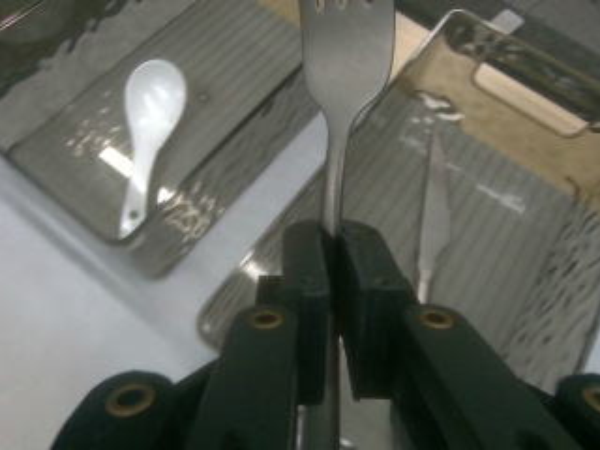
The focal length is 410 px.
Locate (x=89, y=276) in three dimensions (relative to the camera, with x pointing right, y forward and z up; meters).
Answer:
(-0.135, 0.256, -0.033)

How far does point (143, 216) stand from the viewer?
10.08 inches

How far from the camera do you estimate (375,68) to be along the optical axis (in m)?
0.104

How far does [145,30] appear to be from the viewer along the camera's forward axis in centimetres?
32.0

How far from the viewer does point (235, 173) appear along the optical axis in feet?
0.816

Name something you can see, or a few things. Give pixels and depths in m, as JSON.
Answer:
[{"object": "knife", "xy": [434, 209], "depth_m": 0.293}, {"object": "fork", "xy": [342, 85], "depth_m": 0.105}]

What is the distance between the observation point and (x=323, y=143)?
12.03 inches

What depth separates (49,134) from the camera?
11.34 inches

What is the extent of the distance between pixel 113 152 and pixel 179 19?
0.437 feet

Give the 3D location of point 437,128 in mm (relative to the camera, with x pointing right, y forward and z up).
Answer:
(108, 320, 75)

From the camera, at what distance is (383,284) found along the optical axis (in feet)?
0.250

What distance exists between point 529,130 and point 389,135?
10.1 cm

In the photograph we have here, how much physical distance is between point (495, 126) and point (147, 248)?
26.7cm

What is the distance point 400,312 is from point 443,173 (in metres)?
0.252

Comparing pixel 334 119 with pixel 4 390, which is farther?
pixel 4 390

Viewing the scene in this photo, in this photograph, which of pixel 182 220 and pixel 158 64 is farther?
pixel 158 64

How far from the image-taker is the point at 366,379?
0.077 m

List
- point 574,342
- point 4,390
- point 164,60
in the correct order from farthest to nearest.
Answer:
point 164,60 > point 4,390 > point 574,342
